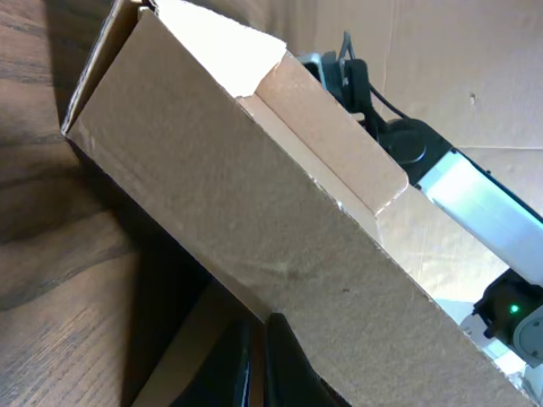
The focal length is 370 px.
As far as I can tell, the surface at (243, 199) is 9.2 cm from the camera.
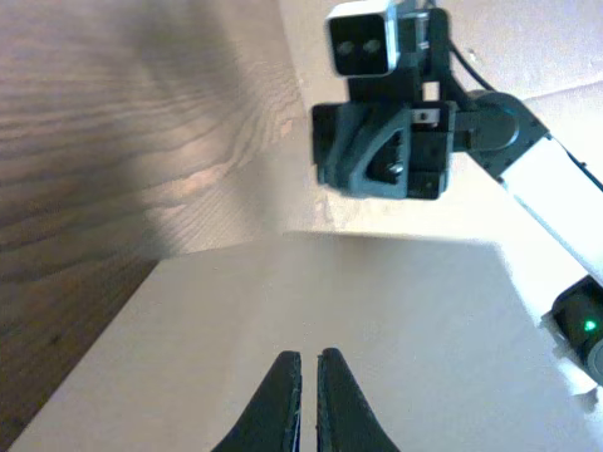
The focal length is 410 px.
As far as I can tell, the surface at (417, 219) is 98.4 cm from the camera.
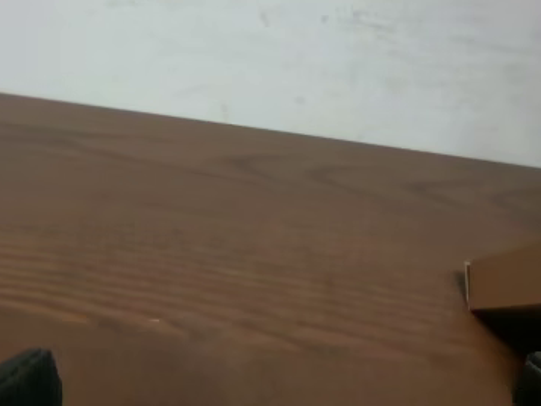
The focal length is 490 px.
As far as I can tell, the surface at (315, 212) is 47.0 cm from the camera.
